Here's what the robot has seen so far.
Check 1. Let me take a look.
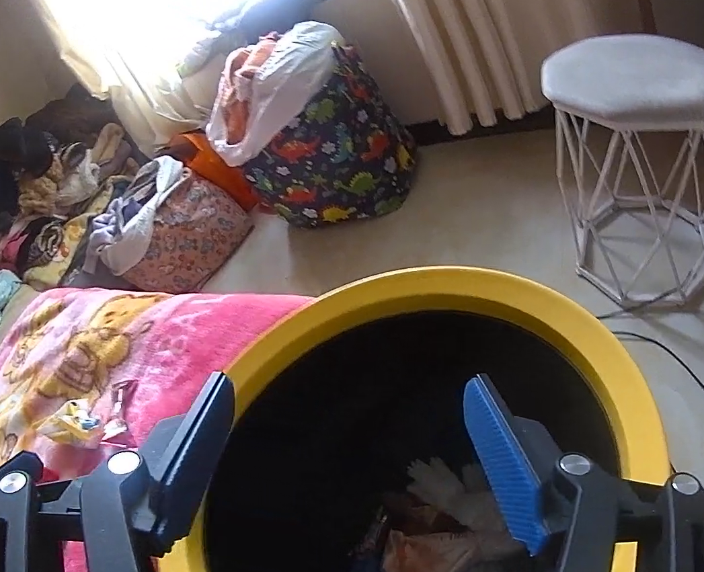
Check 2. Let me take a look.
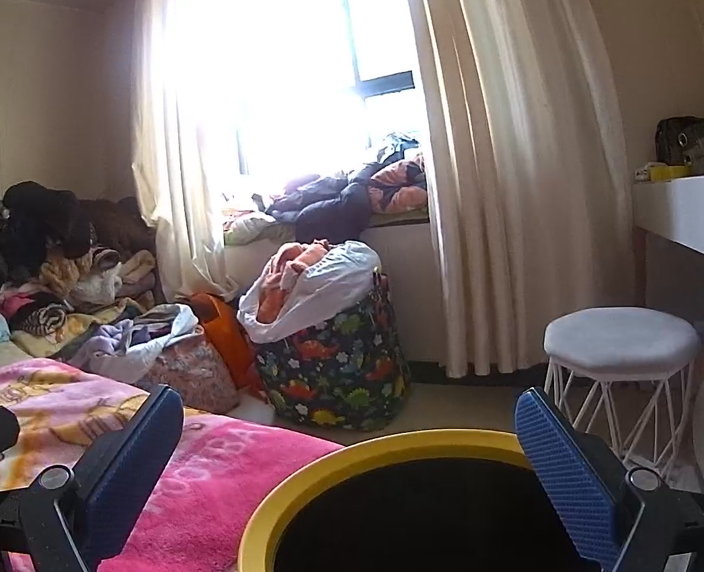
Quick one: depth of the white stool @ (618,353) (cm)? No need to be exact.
63 centimetres.

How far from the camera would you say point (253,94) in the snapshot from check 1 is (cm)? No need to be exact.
102 centimetres.

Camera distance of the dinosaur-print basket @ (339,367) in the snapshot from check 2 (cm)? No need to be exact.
127 centimetres.

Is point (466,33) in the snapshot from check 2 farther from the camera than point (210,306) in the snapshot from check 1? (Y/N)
Y.

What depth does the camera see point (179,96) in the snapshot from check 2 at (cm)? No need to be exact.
171 centimetres.

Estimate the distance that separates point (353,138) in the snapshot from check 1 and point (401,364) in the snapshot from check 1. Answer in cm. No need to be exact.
95 centimetres.

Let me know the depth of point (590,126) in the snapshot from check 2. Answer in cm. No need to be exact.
105 centimetres.

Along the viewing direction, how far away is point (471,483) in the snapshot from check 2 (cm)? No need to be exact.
34 centimetres.

